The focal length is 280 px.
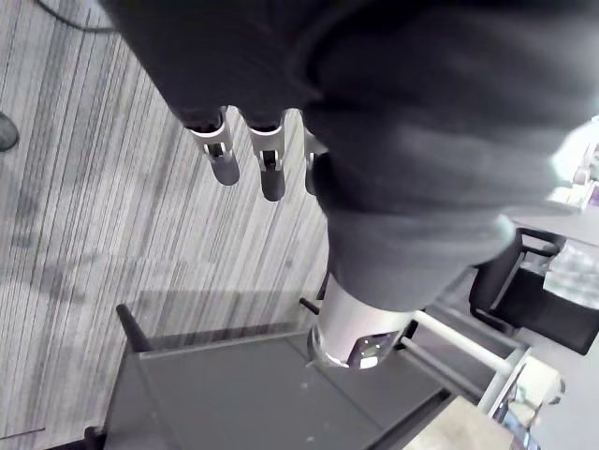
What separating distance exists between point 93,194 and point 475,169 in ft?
2.360

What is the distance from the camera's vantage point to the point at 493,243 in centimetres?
6.2

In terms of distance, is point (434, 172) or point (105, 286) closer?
point (434, 172)

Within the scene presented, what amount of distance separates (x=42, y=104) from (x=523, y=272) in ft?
7.057

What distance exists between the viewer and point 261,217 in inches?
34.88

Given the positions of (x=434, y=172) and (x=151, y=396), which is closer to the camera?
(x=434, y=172)

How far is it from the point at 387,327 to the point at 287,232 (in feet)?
2.967

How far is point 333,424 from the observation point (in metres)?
0.544

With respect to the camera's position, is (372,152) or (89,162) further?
(89,162)

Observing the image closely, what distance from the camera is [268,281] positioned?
39.68 inches

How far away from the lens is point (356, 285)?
0.069 meters

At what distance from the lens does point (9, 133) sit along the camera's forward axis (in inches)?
18.63

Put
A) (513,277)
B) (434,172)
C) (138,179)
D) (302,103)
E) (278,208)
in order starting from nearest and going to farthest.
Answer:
(434,172) < (302,103) < (138,179) < (278,208) < (513,277)

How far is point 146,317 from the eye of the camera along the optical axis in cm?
76.5

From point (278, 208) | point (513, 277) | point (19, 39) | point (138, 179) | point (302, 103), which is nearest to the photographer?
point (302, 103)

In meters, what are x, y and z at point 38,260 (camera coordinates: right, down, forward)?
(-0.544, 0.049, 0.567)

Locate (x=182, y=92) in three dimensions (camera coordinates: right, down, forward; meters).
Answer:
(-0.032, -0.036, 0.071)

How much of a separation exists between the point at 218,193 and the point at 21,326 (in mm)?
506

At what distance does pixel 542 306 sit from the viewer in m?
1.578

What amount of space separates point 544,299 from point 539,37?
6.735ft

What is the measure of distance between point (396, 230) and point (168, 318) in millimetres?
892

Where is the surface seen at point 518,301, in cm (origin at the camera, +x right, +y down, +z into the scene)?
(124.0, 38.3, 164.5)

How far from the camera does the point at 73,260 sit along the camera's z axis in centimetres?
60.7
